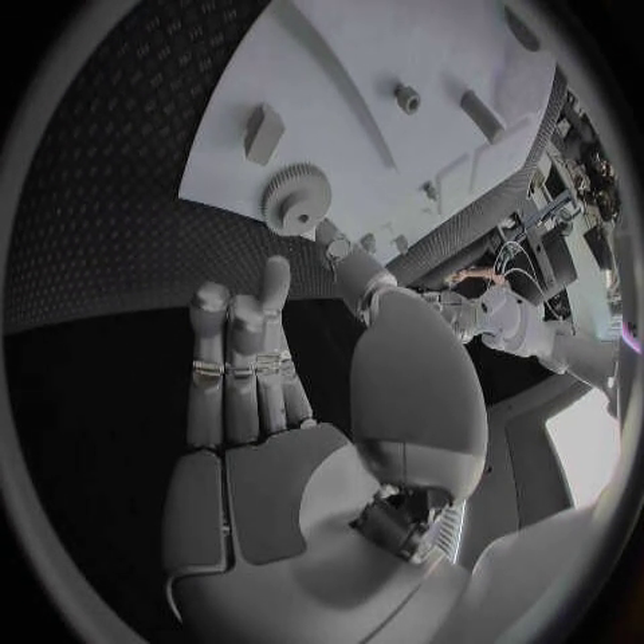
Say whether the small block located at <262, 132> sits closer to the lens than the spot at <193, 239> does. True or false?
true
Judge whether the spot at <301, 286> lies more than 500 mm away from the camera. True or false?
false
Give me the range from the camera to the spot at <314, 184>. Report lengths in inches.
about 5.0 in
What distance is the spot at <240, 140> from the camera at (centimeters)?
about 8.5 cm
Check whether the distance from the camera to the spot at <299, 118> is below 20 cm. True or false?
true
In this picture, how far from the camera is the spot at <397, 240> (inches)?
about 11.3 in
